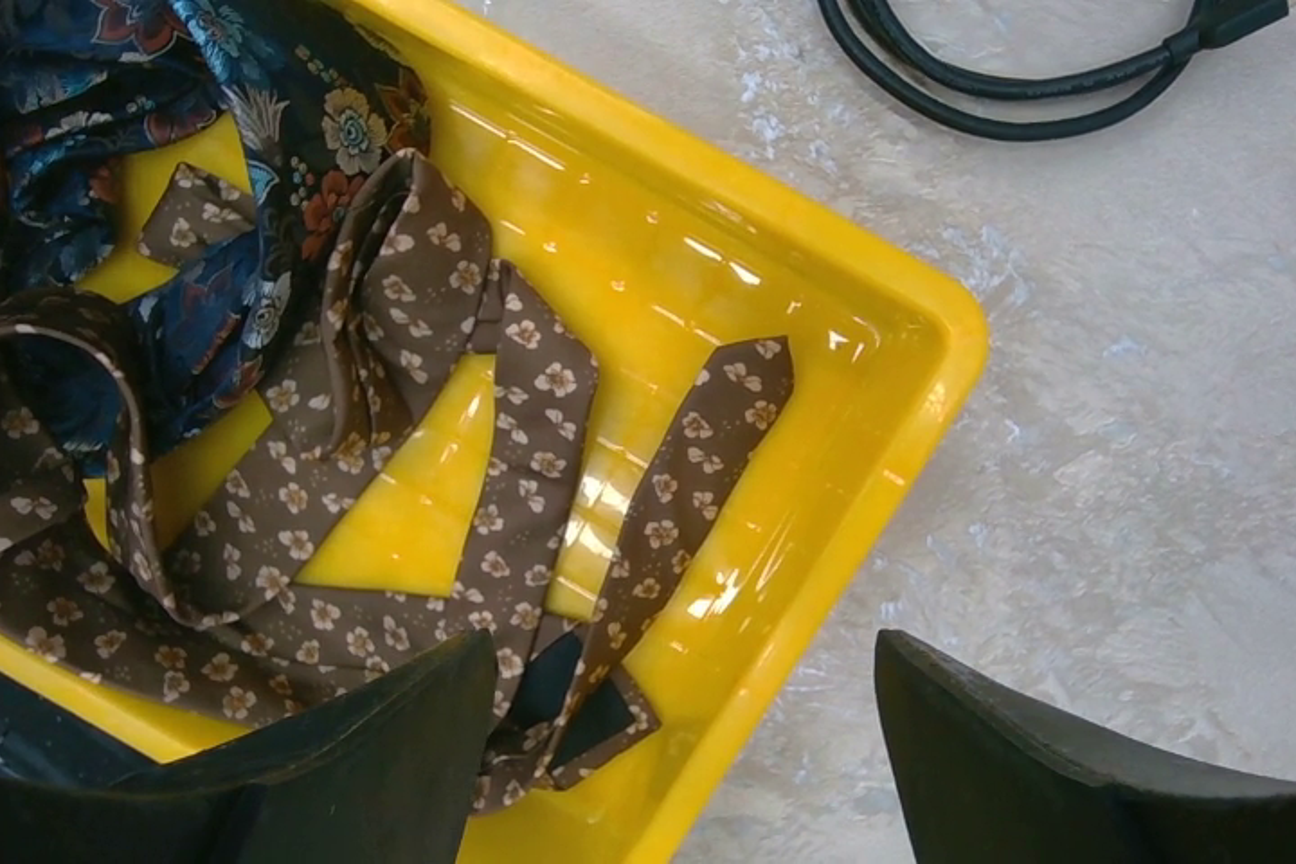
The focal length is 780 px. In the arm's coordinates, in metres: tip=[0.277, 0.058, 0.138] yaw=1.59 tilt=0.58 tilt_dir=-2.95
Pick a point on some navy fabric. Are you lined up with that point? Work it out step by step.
Navy fabric: pixel (67, 85)
Spot straight below the gripper: (722, 489)
Gap right in the image ≈ -0.209 m
Gap up in the image ≈ 0.132 m
Image right, in the arm's axes = (cos(yaw), sin(yaw)) = (cos(1.59), sin(1.59)) = (-0.019, 1.000)
Image up, in the arm's axes = (-sin(yaw), cos(yaw)) = (-1.000, -0.019)
Move = gap right × image right + gap up × image up = -0.209 × (-0.019, 1.000) + 0.132 × (-1.000, -0.019) = (-0.128, -0.212) m
Goal = tip + move = (0.277, 0.058) + (-0.128, -0.212) = (0.149, -0.154) m
Distance to move = √((-0.128)² + (-0.212)²) = 0.248 m
Lined up (within 0.02 m)? 0.248 ≥ 0.02, so no
